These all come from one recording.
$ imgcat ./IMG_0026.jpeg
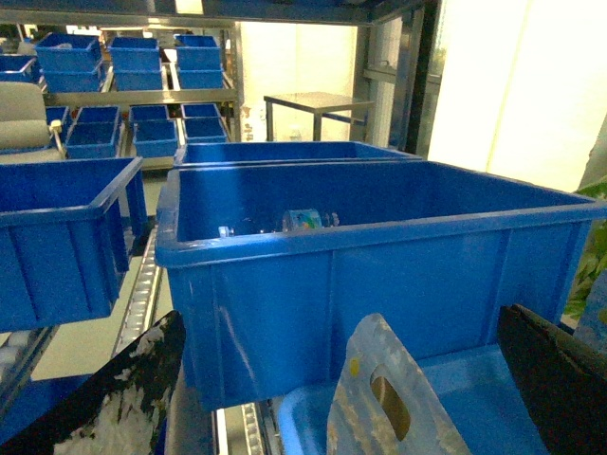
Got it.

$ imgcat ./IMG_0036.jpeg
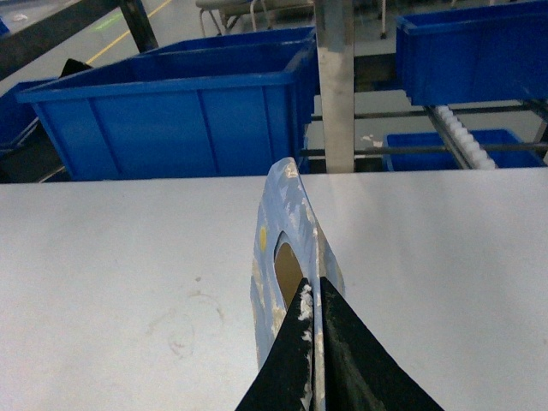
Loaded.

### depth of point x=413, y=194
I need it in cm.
41.8cm

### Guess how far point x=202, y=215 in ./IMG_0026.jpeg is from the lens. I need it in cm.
60.8cm

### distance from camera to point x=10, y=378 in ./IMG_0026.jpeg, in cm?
44.8cm

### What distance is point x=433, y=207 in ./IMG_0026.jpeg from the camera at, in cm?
69.7cm

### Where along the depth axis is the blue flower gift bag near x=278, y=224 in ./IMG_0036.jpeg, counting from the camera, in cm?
15.5cm

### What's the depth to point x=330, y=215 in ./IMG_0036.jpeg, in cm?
41.7cm

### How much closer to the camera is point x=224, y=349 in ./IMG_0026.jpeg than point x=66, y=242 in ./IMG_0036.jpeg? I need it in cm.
13.6cm

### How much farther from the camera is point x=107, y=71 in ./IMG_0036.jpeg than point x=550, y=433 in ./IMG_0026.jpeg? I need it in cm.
67.8cm

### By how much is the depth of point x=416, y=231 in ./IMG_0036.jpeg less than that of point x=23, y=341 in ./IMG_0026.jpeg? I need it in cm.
12.3cm

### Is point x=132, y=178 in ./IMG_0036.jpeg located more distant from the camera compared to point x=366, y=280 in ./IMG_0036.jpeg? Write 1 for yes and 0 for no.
1

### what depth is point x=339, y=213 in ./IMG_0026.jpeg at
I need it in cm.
68.9cm

